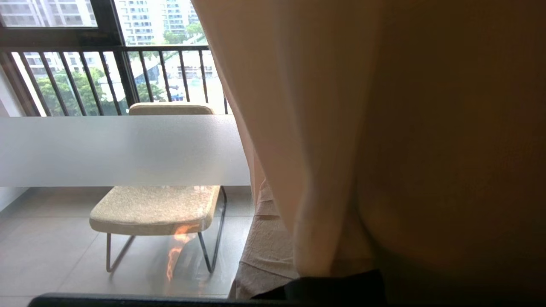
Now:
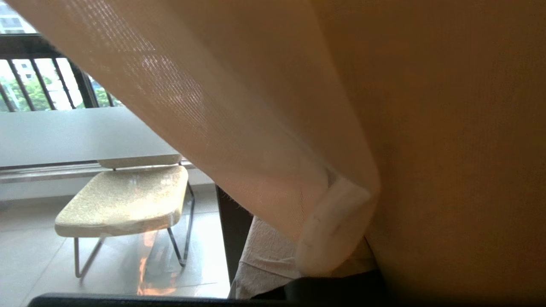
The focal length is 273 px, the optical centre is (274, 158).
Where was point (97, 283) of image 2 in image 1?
[126, 279]
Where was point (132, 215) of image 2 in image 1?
[164, 215]
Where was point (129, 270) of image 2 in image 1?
[158, 270]
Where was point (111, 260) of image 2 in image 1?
[141, 258]
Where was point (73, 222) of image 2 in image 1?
[107, 217]
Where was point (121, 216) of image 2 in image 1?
[153, 216]
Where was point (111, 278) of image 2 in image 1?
[139, 276]
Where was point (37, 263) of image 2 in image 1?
[73, 252]
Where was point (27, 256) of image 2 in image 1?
[65, 244]
